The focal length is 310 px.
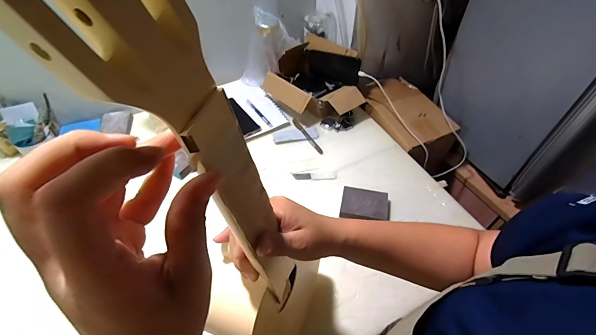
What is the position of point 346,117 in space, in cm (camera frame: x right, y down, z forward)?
(13.2, -13.4, 83.3)

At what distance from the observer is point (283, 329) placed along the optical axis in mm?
507

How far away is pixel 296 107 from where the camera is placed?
808mm

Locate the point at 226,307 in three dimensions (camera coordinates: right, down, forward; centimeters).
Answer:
(-7.1, 14.1, 30.9)

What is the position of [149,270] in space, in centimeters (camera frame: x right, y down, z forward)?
(-6.4, 4.4, 13.2)

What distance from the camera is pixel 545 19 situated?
0.721 meters

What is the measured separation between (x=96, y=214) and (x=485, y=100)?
0.991 meters

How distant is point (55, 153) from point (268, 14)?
0.835 meters

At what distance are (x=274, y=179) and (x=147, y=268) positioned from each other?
1.905 ft

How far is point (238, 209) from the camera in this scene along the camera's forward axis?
19.9cm

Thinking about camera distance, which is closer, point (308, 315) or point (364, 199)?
point (308, 315)

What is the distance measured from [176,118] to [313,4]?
888 mm

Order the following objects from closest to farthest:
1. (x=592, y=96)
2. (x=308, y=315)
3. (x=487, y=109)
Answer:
(x=308, y=315) → (x=592, y=96) → (x=487, y=109)

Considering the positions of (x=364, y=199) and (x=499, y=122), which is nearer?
(x=364, y=199)

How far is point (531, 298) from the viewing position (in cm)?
20.3

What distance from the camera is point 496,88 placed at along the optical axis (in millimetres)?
858

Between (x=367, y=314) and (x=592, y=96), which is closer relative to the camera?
(x=367, y=314)

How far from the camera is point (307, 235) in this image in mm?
275

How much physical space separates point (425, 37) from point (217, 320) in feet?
2.852

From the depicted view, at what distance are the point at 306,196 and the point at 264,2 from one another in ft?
1.888

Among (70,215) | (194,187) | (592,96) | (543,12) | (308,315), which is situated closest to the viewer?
(70,215)

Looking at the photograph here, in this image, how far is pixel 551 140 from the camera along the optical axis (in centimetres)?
68.9

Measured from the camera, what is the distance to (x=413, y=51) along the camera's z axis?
2.961 ft
